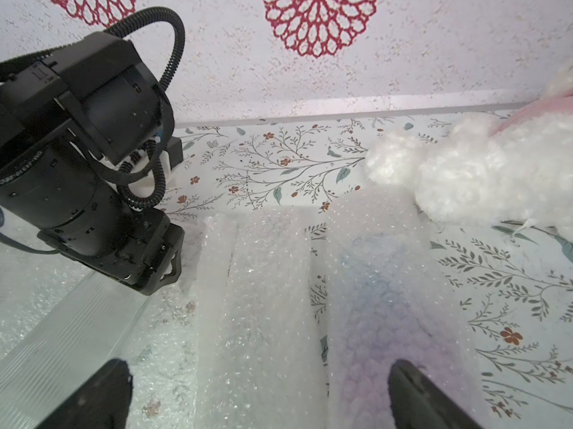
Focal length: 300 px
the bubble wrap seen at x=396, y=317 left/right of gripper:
right
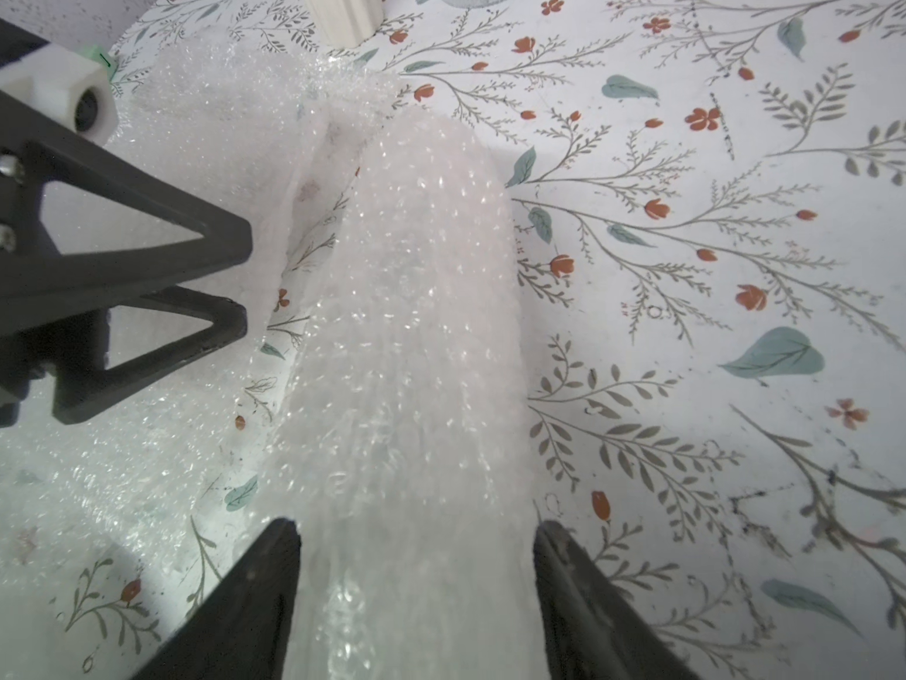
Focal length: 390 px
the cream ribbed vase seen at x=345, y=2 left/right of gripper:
left
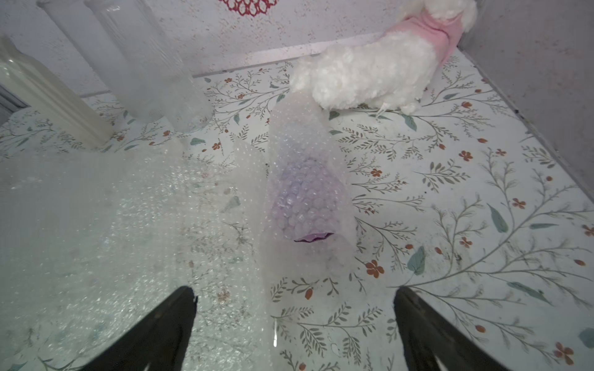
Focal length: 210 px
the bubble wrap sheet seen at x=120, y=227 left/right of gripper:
left
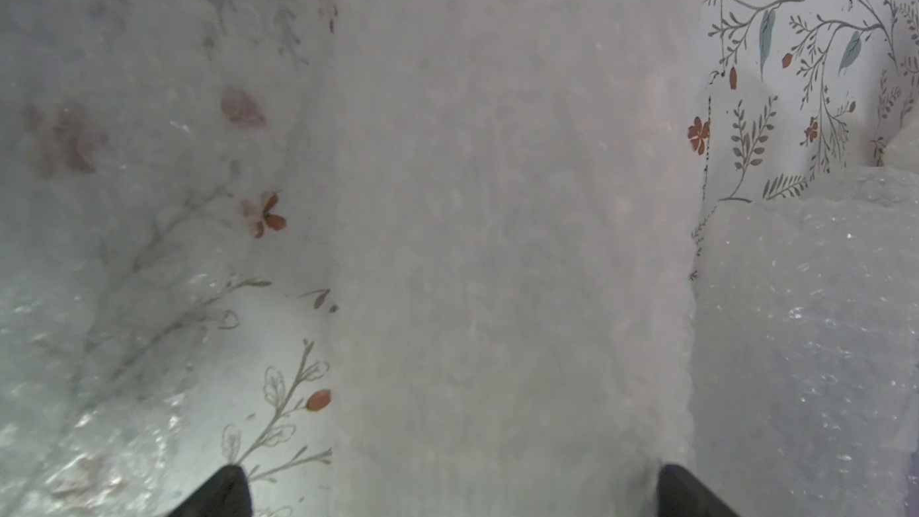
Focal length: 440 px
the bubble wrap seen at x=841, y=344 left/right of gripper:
right
